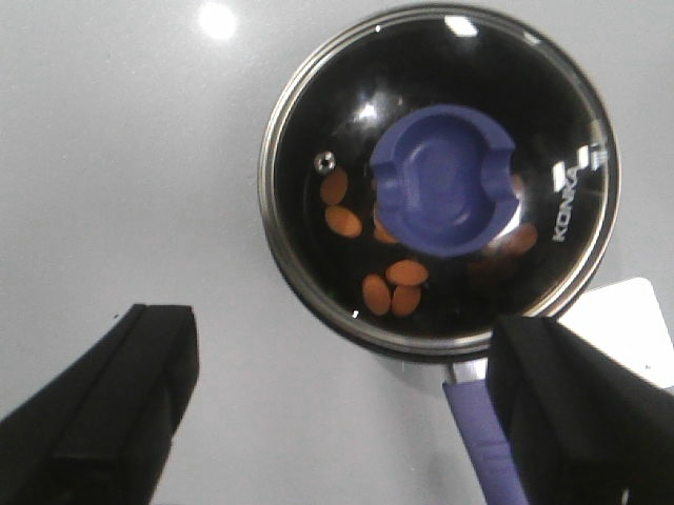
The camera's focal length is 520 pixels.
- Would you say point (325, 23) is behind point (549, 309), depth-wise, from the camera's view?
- yep
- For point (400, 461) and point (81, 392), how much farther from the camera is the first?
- 0.260 m
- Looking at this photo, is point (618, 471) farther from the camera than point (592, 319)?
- nope
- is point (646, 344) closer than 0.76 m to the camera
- yep
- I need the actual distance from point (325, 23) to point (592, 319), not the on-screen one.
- 0.261 m
